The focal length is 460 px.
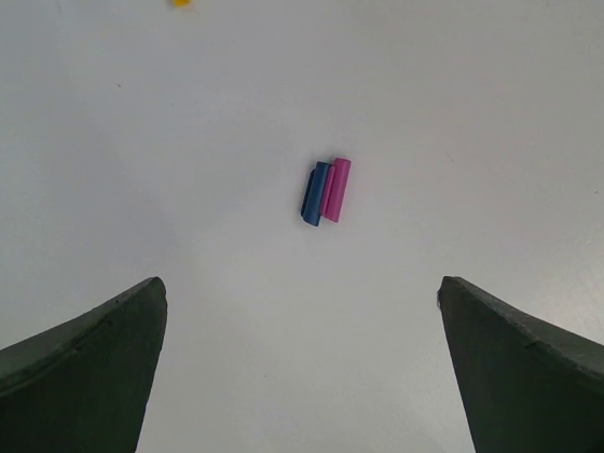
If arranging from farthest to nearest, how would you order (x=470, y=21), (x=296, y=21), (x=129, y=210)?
(x=129, y=210) → (x=296, y=21) → (x=470, y=21)

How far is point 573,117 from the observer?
0.276 m

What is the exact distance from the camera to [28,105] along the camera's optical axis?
0.355 m

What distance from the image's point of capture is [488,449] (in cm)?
11.0

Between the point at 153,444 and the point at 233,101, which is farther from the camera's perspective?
the point at 153,444

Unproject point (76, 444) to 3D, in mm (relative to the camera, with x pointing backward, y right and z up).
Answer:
(-91, -45, -43)

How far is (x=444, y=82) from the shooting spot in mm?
291

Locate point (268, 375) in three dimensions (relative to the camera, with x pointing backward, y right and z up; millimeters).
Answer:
(-333, -24, -108)

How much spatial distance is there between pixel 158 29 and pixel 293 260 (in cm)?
18.9

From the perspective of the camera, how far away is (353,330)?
31.7 cm

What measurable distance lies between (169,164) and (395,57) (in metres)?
0.172

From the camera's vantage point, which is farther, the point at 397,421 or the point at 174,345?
the point at 174,345

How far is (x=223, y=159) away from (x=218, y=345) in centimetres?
13.5

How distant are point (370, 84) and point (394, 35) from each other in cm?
3.4

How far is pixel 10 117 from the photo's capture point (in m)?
0.360

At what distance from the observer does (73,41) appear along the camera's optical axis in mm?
343

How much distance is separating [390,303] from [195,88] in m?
0.200

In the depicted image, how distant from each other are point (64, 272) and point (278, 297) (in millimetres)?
173

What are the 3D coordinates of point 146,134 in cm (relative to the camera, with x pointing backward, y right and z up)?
(-33.7, -11.3, 6.7)

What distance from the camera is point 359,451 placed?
0.323 metres

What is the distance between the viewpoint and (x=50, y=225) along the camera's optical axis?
1.183 ft

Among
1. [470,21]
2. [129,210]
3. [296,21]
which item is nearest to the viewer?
[470,21]

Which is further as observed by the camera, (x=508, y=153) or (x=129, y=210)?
(x=129, y=210)
